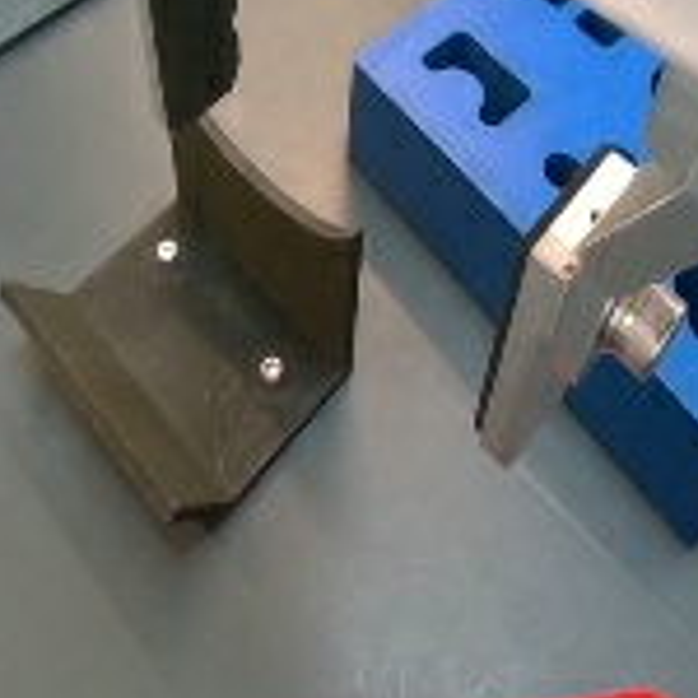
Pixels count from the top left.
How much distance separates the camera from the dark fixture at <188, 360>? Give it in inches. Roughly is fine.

13 inches.

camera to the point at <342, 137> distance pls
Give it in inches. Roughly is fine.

16 inches.

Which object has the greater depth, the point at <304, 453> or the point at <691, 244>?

The point at <304, 453>.

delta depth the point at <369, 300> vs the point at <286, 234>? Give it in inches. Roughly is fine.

2 inches.

